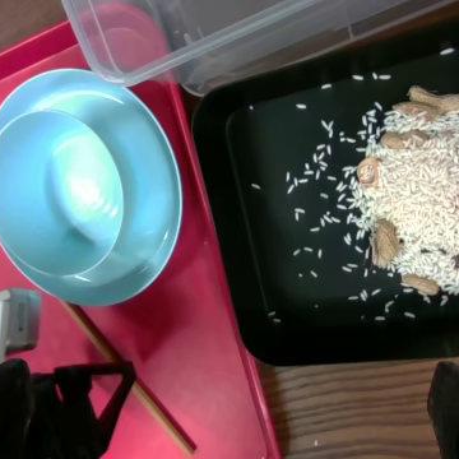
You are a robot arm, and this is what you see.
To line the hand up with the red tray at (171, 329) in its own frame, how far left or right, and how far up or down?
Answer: 2.0 inches to the left; 5.8 inches down.
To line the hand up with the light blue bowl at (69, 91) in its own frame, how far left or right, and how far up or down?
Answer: 4.9 inches to the left; 1.4 inches up.
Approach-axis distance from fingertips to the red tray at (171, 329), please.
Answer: 8.1 inches.
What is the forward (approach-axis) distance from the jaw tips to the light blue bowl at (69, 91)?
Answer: 10.1 inches.
